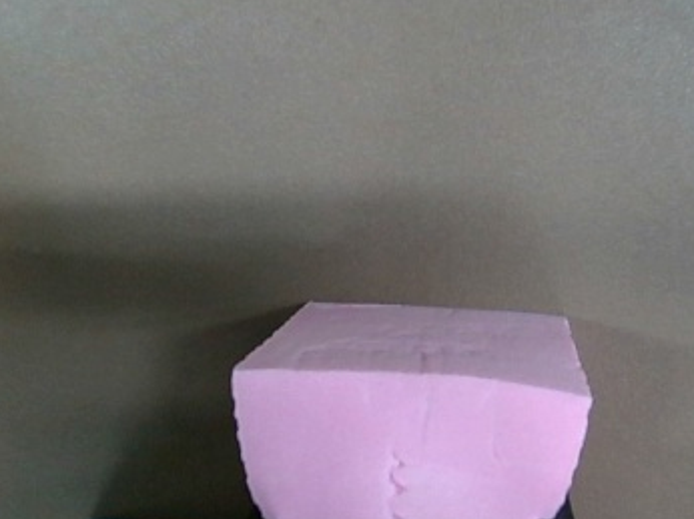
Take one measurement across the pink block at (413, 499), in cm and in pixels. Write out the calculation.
True size ≈ 5.3 cm
Endpoints: (252, 489), (556, 509)
Size in pixels = √((556 − 252)² + (509 − 489)²) = 305 px
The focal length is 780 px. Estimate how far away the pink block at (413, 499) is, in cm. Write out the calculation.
Depth = focal length × true size ÷ size in pixels = 780 × 5.3 ÷ 305 = 13.6 cm
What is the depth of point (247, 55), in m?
0.185
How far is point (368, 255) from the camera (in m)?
0.189
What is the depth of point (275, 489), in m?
0.135
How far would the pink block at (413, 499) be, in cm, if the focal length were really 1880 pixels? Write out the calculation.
Depth = focal length × true size ÷ size in pixels = 1880 × 5.3 ÷ 305 = 32.7 cm
